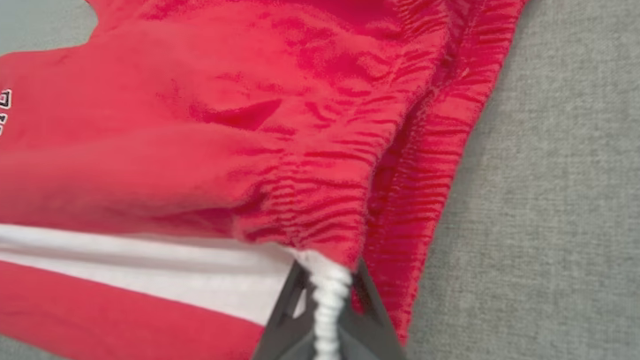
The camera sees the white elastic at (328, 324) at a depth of 7.5 cm.
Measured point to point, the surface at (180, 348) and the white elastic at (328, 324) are 6.2 cm apart.
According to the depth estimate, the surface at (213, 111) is 15.5 cm from the camera.
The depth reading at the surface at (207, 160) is 11.9 cm.
